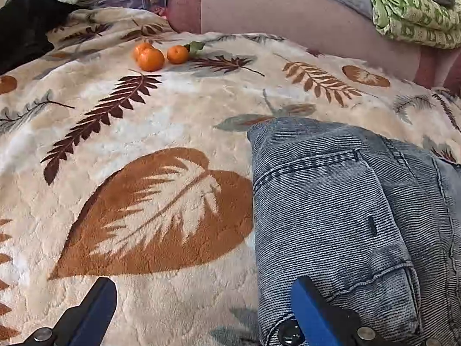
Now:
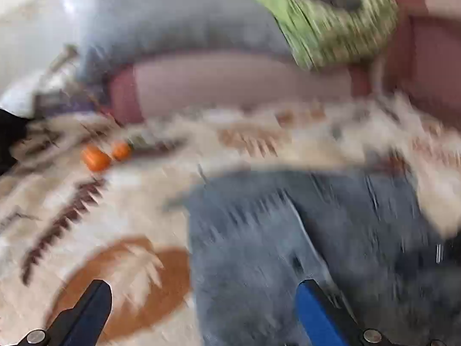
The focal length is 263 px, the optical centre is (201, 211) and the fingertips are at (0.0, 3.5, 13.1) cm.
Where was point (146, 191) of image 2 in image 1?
[204, 101]
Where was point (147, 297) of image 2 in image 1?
[199, 222]
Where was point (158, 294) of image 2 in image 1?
[213, 223]
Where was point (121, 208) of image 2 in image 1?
[173, 113]
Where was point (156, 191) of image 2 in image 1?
[215, 104]
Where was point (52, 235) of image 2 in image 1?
[88, 129]
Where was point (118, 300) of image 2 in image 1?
[164, 221]
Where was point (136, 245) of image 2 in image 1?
[189, 159]
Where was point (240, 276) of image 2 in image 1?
[308, 227]
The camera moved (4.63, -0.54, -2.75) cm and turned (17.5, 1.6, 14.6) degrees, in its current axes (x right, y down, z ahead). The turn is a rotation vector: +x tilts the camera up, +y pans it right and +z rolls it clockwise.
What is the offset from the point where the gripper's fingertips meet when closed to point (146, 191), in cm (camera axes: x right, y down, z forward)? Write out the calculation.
Match in image 1: (204, 101)
Lens distortion: small
Corrected for the turn = (204, 101) rotated by (-17.5, -1.6, -14.6) degrees = (181, 190)
Disparity in x = 181 − 146 = 35 px
Pixels from centre = 181 − 201 = -20 px
Depth = (focal length × move right − pixels from centre × move ahead) ÷ disparity = (263 × 4.63 − (-20) × (-2.75)) ÷ 35 = (1217.69 − 55) ÷ 35 = 1162.69 ÷ 35 = 33.2 cm
Right of the camera ≈ -7.1 cm
Down from the camera ≈ -2.6 cm
From the fingertips = (right, down, depth) − fingertips = (-7.1, -2.6, 33.2) − (0.0, 3.5, 13.1) = (-7.1, -6.1, 20.1) cm
Would closing now pinch that exact spot? no
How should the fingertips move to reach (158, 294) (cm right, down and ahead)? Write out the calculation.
Match in image 1: (213, 223)
Lens distortion: small
Corrected for the turn = (213, 223) rotated by (-17.5, -1.6, -14.6) degrees = (220, 304)
Disparity in x = 220 − 158 = 62 px
Pixels from centre = 220 − 201 = 19 px
Depth = (focal length × move right − pixels from centre × move ahead) ÷ disparity = (263 × 4.63 − 19 × (-2.75)) ÷ 62 = (1217.69 − (-52.25)) ÷ 62 = 1269.94 ÷ 62 = 20.5 cm
Right of the camera ≈ -3.6 cm
Down from the camera ≈ 6.8 cm
From the fingertips = (right, down, depth) − fingertips = (-3.6, 6.8, 20.5) − (0.0, 3.5, 13.1) = (-3.6, 3.3, 7.4) cm
Would closing now pinch that exact spot? no
